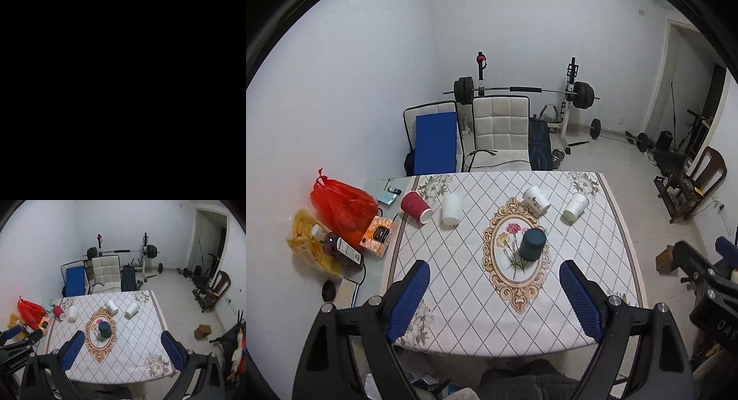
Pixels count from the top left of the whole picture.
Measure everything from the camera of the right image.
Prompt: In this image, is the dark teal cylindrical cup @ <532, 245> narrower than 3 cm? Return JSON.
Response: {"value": false}

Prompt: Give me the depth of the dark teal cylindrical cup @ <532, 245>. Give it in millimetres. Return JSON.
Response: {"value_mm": 475}

